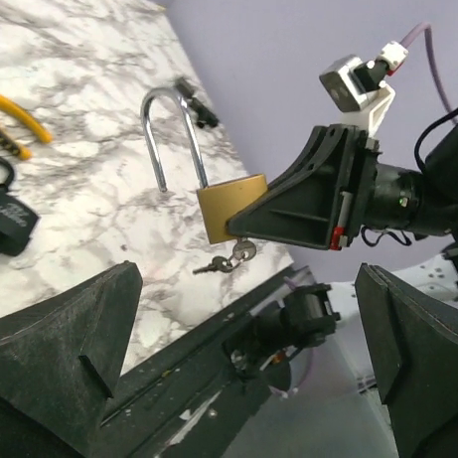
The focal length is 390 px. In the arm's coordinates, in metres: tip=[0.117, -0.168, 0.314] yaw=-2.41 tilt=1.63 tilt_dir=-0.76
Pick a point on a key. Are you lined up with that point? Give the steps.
Key: pixel (219, 264)
Where the gripper would land if lowered straight down: left of the image
Error right in the image ~ 0.092 m
Error up in the image ~ 0.127 m
Image right, in the arm's axes = (cos(yaw), sin(yaw)) = (cos(-2.41), sin(-2.41)) = (-0.744, -0.668)
Image up, in the arm's axes = (-sin(yaw), cos(yaw)) = (0.668, -0.744)
Move = error right * image right + error up * image up = 0.092 * (-0.744, -0.668) + 0.127 * (0.668, -0.744) = (0.016, -0.156) m
Goal = tip + move = (0.117, -0.168) + (0.016, -0.156) = (0.133, -0.324) m
Length of the move = sqrt(0.016**2 + (-0.156)**2) = 0.157 m
Lined up (within 0.02 m)? 0.157 >= 0.02, so no
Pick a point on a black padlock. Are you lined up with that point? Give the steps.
Black padlock: pixel (0, 225)
Where the gripper would land if lowered straight down: left of the image
Error right in the image ~ -0.049 m, ignoring height (the point only appears right of the landing spot because of the viewpoint)
Error up in the image ~ 0.165 m
Image right, in the arm's axes = (cos(yaw), sin(yaw)) = (cos(-2.41), sin(-2.41)) = (-0.744, -0.668)
Image up, in the arm's axes = (-sin(yaw), cos(yaw)) = (0.668, -0.744)
Move = error right * image right + error up * image up = -0.049 * (-0.744, -0.668) + 0.165 * (0.668, -0.744) = (0.147, -0.090) m
Goal = tip + move = (0.117, -0.168) + (0.147, -0.090) = (0.264, -0.258) m
Length of the move = sqrt(0.147**2 + (-0.090)**2) = 0.172 m
Lined up (within 0.02 m)? 0.172 >= 0.02, so no
